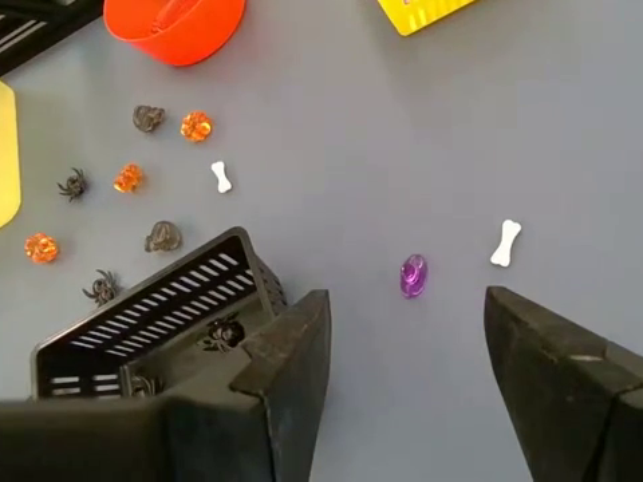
Suppose the small dark trinket located at <148, 115> and the white bone located at <511, 228> traded spots. Would the small dark trinket located at <148, 115> then be nearer the camera than the white bone located at <511, 228>?
yes
Which sideways direction, right or left, would not bring the gripper nearer to the small dark trinket located at <148, 115> as the camera sees it?
right
Is it wrong to say that the small dark trinket located at <148, 115> sits left of the white bone located at <511, 228> from the camera's point of view?
no
With the photo rotated by one half turn, is the white bone located at <511, 228> to the right or left of the tiny brown skull-like trinket located at <162, 240>?
left
Lowering the maximum range of a depth filter until one of the white bone located at <511, 228> or the small dark trinket located at <148, 115> is dropped, which goes first?
the small dark trinket
If the photo were rotated a quarter turn clockwise, would the black basket located at <130, 343> end up nearer the top or bottom?
top
